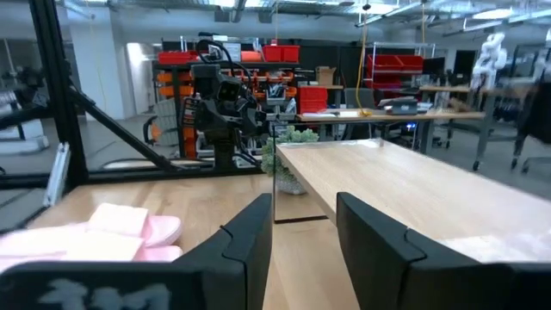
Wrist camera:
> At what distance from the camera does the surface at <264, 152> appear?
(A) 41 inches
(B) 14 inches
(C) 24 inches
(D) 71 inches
C
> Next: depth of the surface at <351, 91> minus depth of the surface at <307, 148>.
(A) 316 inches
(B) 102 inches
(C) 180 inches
B
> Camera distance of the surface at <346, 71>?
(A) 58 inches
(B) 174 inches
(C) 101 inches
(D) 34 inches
B
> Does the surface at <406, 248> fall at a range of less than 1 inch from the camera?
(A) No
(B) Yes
A
